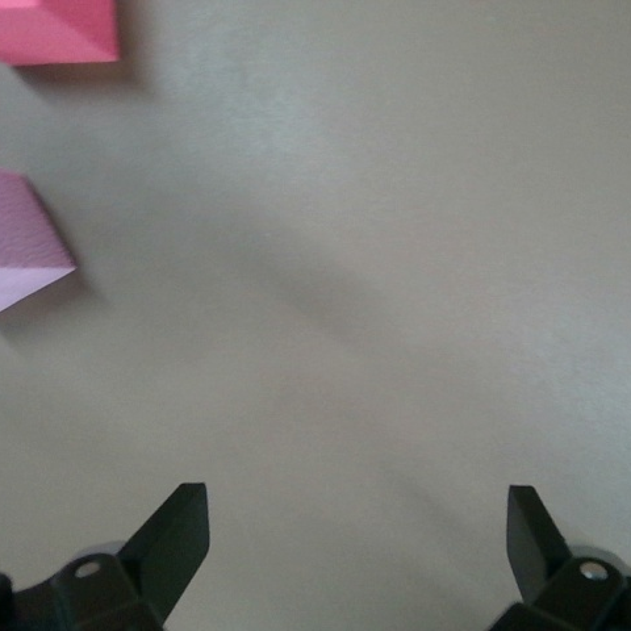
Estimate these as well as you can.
**Question:** Alignment to the pale pink-looking block at pixel (19,32), two components please: lateral and vertical. Reply in plain English.
**Answer:** Roughly 162 mm to the left and 190 mm up.

**Question:** Alignment to the purple block at pixel (15,255), two components please: lateral and vertical. Reply in plain English.
**Answer:** Roughly 172 mm to the left and 87 mm up.

**Question:** How far must I push the gripper forward so the fingertips line up with the pale pink-looking block at pixel (19,32)? Reply in plain English.
**Answer:** Estimated 88 mm.

**Question:** Tell me whether the jaws would still fall short of the purple block at pixel (15,255) once pushed 40 mm along their axis. Return a boolean.
**Answer:** true

